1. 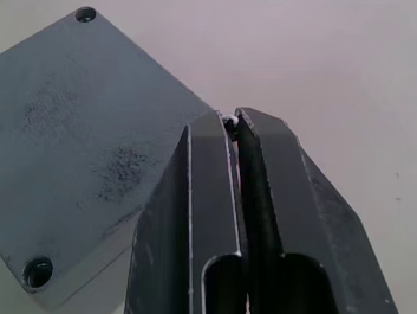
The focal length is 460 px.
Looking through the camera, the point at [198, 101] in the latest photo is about 139 millimeters away.
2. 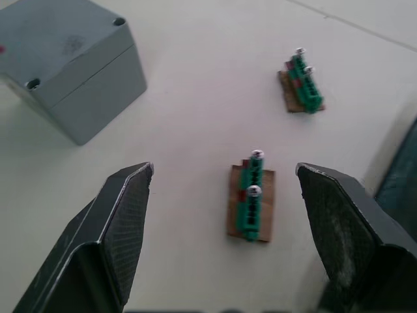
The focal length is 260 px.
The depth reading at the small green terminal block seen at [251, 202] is 132 millimeters.
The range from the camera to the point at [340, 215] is 71 millimeters.
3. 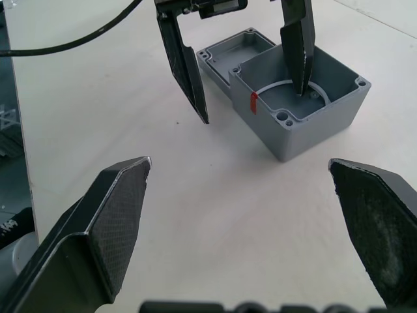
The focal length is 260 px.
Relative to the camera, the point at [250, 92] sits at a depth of 189 millimeters.
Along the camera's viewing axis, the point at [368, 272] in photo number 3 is 77 millimeters out.
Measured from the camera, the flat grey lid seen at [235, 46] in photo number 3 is 286 millimeters away.
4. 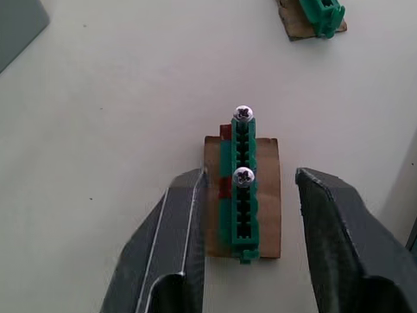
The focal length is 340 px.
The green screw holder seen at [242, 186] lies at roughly 100 millimeters from the camera.
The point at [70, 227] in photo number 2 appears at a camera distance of 61 millimeters.
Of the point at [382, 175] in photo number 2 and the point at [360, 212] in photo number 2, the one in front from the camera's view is the point at [360, 212] in photo number 2.
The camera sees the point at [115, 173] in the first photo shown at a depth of 126 millimeters.
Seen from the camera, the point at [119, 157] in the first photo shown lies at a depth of 129 millimeters.
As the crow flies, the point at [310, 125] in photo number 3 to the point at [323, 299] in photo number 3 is 107 millimeters.
